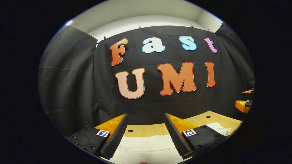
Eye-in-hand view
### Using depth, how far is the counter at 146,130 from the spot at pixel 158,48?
96.2 cm

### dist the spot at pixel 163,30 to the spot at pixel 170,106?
104.8 cm

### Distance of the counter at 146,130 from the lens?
57.1 cm

